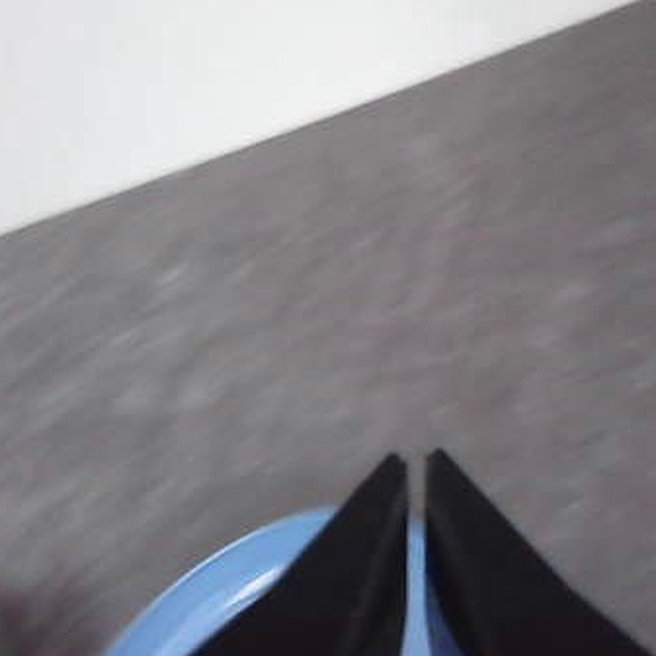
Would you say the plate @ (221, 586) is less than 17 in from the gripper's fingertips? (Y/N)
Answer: Y
